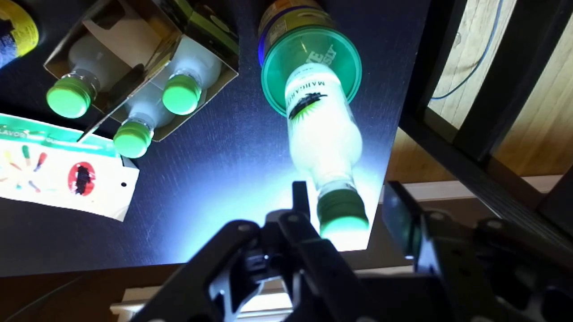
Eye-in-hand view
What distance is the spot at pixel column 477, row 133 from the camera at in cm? 39.4 centimeters
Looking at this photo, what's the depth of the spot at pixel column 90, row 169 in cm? 45.9 centimeters
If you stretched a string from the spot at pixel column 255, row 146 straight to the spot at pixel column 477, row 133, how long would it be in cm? 28.7 centimeters
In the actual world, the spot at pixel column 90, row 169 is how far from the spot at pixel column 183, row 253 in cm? 23.3 centimeters
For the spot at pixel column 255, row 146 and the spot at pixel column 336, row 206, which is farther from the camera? the spot at pixel column 255, row 146
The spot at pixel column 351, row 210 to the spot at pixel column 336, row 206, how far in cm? 0.7 centimeters
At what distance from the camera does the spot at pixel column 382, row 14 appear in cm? 37.8 centimeters
